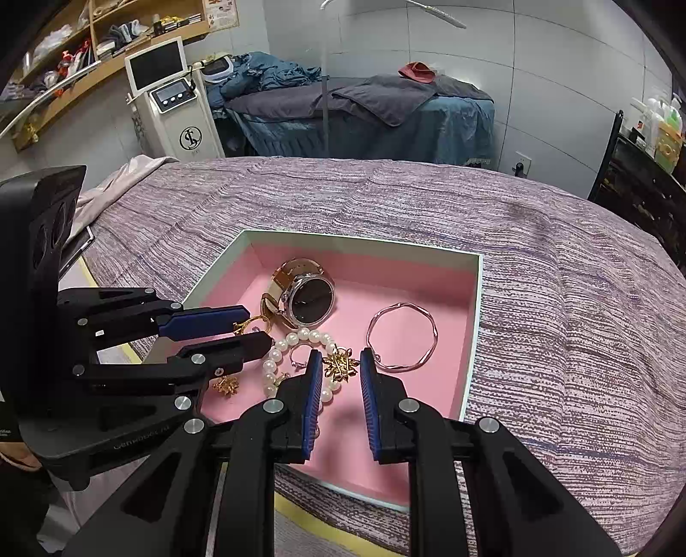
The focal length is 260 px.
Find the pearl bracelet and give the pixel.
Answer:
(275, 356)

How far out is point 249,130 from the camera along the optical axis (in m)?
1.274

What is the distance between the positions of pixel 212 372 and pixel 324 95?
758 millimetres

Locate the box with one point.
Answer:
(365, 238)

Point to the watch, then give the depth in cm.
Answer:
(311, 298), 18.9 cm

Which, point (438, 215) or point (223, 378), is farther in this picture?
point (438, 215)

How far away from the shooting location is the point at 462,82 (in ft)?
2.372

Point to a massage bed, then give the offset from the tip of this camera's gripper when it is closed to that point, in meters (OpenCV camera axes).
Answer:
[365,112], offset (0.065, -0.561, 0.523)

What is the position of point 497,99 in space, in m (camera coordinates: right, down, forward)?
(0.703, -0.862, 0.808)

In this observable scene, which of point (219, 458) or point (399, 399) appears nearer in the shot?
point (219, 458)

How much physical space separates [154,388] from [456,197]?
32.0 cm

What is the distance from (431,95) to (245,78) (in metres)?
1.402

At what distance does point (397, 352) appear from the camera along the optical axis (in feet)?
0.567

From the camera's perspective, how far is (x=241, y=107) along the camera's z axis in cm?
125.8

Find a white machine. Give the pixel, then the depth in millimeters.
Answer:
[176,107], 908 millimeters

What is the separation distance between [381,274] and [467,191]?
0.594 feet

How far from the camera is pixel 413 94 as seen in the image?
0.588 m

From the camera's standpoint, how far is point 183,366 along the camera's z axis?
0.100 meters

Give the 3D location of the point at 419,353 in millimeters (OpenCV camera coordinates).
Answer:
(51, 44, 168)

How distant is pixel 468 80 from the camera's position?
33.37 inches

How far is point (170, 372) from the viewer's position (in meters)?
0.092

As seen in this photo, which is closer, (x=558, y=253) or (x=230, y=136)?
(x=558, y=253)
